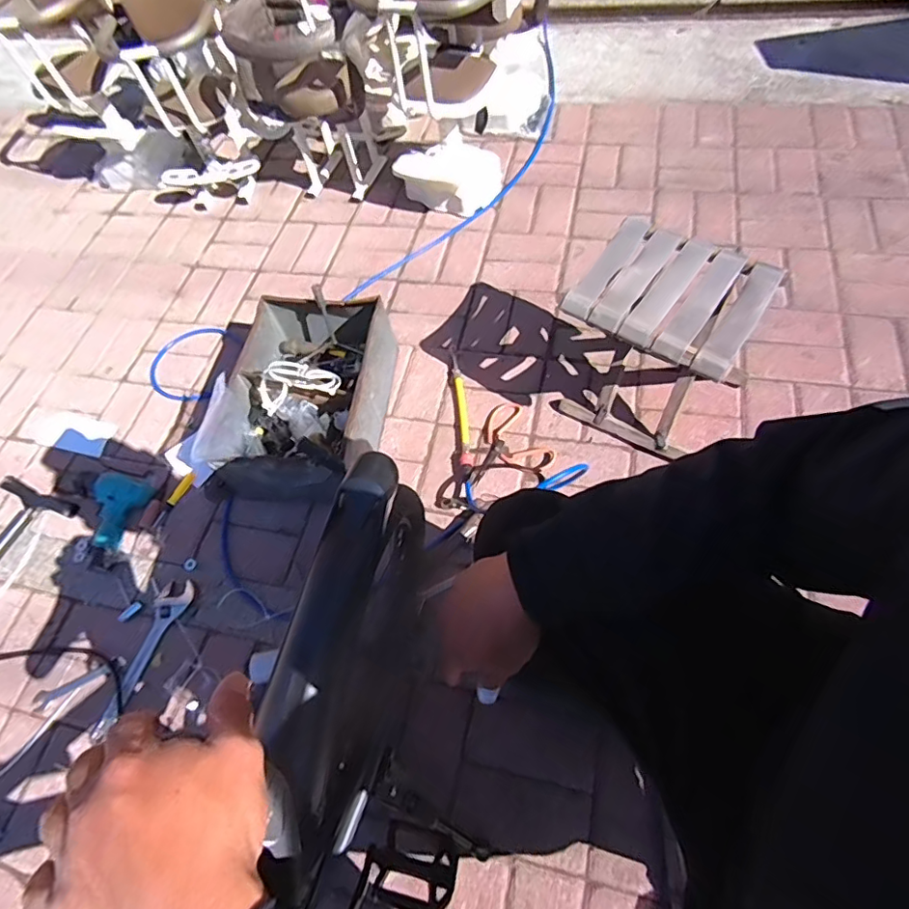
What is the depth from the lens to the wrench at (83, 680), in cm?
98.4
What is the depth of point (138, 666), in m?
0.980
